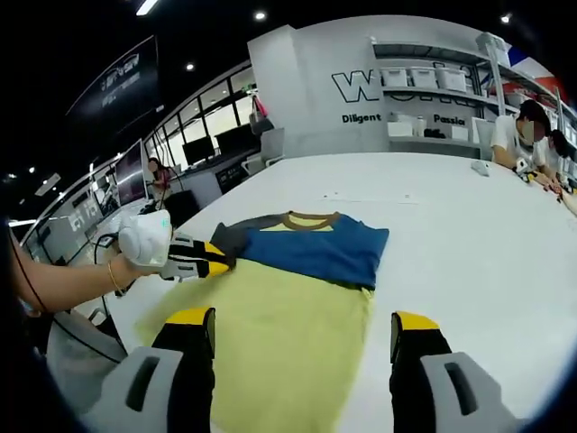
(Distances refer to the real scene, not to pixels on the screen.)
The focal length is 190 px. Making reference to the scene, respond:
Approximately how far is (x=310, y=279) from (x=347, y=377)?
16.0 centimetres

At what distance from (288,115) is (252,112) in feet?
1.669

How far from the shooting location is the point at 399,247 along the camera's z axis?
29.6 cm

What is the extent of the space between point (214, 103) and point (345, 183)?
4097mm

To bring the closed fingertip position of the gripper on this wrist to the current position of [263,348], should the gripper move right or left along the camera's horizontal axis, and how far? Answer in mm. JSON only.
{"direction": "left", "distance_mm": 56}

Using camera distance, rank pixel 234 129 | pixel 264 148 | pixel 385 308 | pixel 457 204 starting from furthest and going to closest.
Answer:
pixel 234 129
pixel 264 148
pixel 457 204
pixel 385 308

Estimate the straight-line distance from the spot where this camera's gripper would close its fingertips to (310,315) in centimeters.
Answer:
11.6

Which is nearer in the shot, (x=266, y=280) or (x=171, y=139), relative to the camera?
(x=266, y=280)

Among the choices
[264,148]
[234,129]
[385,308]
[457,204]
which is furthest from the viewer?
[234,129]

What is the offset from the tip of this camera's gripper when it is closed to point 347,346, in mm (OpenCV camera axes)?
(42, 80, 50)

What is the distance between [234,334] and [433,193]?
0.557 metres

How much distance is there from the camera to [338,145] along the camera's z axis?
1.095m

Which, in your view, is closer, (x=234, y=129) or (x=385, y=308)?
(x=385, y=308)

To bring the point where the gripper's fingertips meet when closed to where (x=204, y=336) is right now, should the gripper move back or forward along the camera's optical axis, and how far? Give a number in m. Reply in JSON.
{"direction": "back", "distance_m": 0.057}

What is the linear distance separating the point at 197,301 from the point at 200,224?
0.357 metres

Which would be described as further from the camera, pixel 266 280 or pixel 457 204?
pixel 457 204

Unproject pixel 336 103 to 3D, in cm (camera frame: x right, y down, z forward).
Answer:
(50.2, -167.9, 217.4)

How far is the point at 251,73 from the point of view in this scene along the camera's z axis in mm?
2606

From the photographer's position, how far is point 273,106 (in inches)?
89.51

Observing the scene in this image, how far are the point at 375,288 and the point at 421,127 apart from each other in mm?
2076

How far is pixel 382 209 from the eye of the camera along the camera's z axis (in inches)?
16.23

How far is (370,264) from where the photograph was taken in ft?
0.884

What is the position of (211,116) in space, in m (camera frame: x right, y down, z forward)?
(-1.954, -2.409, 3.354)

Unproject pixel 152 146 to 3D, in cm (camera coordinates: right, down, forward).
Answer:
(-461.4, -249.0, 423.0)

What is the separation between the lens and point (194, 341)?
64 millimetres

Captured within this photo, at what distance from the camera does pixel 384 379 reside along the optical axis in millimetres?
132

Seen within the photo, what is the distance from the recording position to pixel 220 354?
0.190 meters
